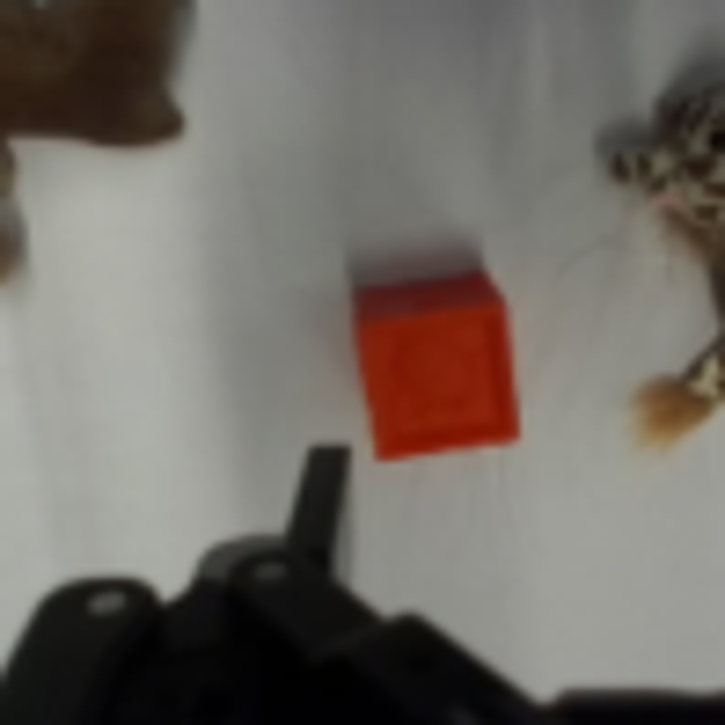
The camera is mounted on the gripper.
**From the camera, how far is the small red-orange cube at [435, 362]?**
Looks like 32.5 centimetres.

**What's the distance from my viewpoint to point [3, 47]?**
Around 29.8 centimetres.

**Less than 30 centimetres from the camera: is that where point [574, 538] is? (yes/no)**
No

